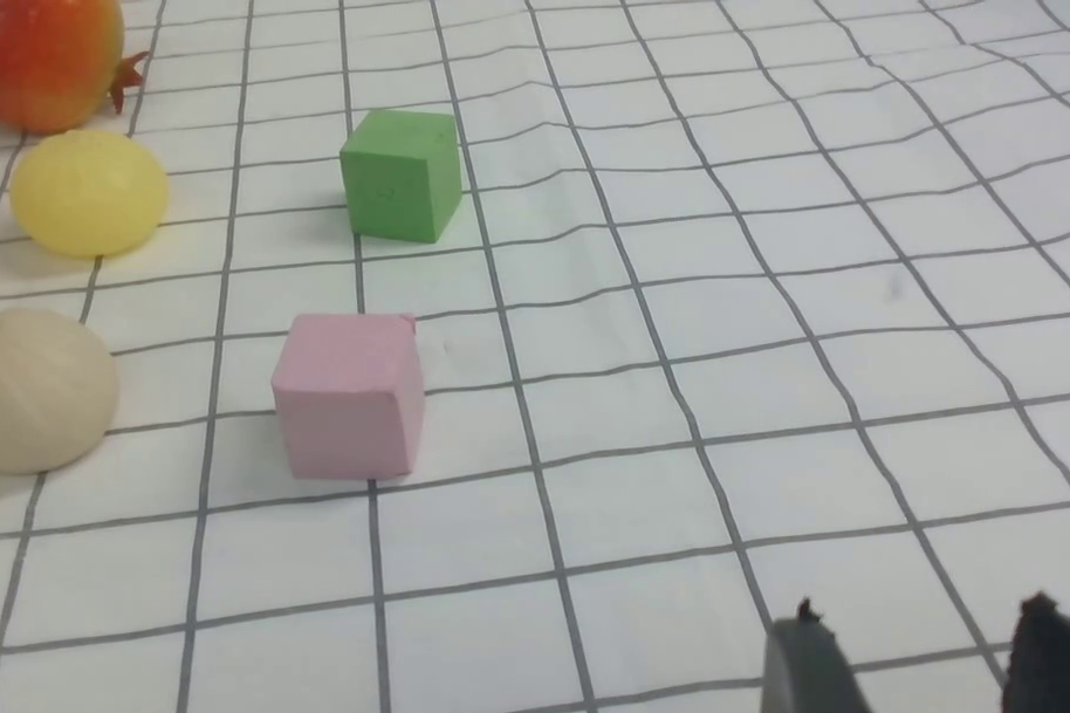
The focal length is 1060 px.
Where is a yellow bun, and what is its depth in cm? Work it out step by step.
Pixel: (90, 177)
Opposite edges: (89, 130), (89, 258)
Size in pixels = 258 - 130 = 128 px
True size ≈ 4.6 cm
Depth = focal length · true size / size in pixels = 1060 · 4.6 / 128 = 38.1 cm
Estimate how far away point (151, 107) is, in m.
0.483
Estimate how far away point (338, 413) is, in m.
0.287
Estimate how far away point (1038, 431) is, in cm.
29.6
